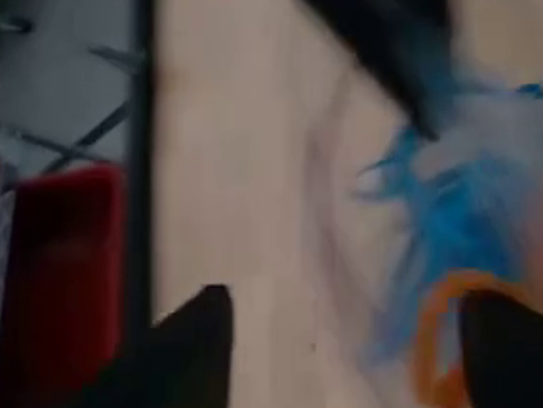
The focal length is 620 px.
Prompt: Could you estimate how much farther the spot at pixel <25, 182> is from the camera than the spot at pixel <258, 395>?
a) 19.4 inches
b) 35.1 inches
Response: b

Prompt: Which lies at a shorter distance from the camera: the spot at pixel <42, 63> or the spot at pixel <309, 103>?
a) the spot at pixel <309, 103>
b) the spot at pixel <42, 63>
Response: a

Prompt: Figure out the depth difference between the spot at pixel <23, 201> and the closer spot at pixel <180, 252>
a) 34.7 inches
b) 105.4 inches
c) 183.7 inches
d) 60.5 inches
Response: a

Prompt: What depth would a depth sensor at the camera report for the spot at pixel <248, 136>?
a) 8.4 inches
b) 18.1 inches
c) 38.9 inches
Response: b

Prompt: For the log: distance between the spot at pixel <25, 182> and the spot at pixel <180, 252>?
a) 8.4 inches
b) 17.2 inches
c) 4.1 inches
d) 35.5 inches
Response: d

